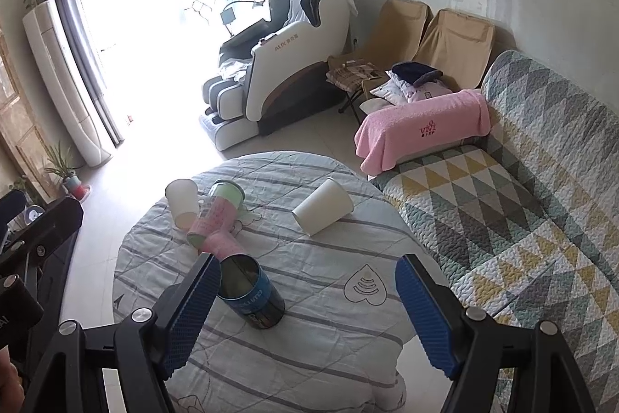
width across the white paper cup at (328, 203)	6 cm.
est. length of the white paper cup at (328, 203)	9 cm.
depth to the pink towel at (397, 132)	98 cm.
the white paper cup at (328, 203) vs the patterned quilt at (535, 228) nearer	The white paper cup.
